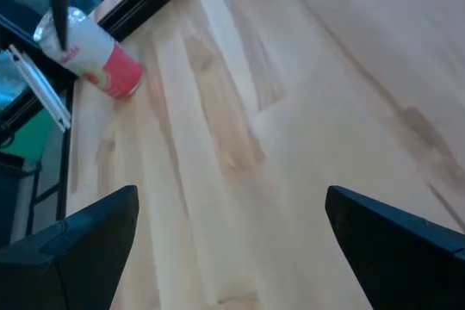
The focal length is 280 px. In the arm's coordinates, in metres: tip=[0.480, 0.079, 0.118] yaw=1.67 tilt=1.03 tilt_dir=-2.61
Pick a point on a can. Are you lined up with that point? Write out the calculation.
Can: pixel (95, 58)
Going straight down, the gripper lands at: (325, 251)
Error right in the image ≈ -0.197 m
Error up in the image ≈ 0.227 m
Image right, in the arm's axes = (cos(yaw), sin(yaw)) = (cos(1.67), sin(1.67)) = (-0.099, 0.995)
Image up, in the arm's axes = (-sin(yaw), cos(yaw)) = (-0.995, -0.099)
Move = error right · image right + error up · image up = -0.197 · (-0.099, 0.995) + 0.227 · (-0.995, -0.099) = (-0.206, -0.218) m
Goal = tip + move = (0.480, 0.079) + (-0.206, -0.218) = (0.274, -0.139) m
Distance to move = √((-0.206)² + (-0.218)²) = 0.300 m
Lined up (within 0.02 m)? 0.300 ≥ 0.02, so no
